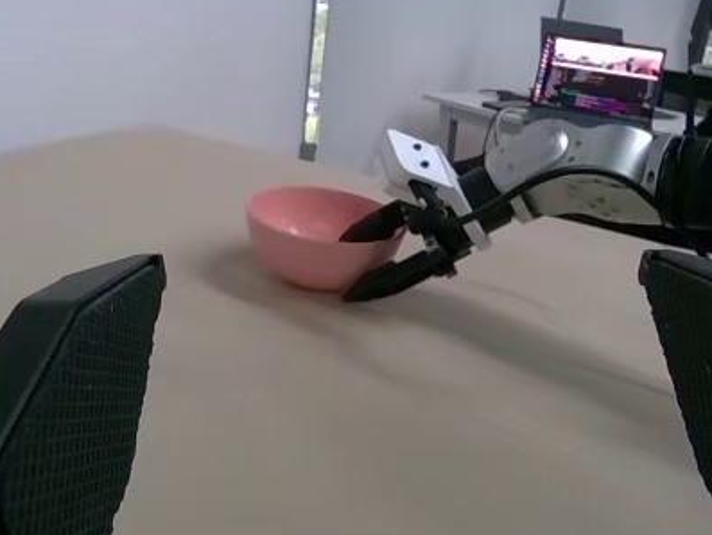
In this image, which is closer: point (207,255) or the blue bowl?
Not visible.
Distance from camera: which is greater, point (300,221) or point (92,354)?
Point (300,221).
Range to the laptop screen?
Around 147.3 cm.
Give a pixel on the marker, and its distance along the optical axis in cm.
Not found.
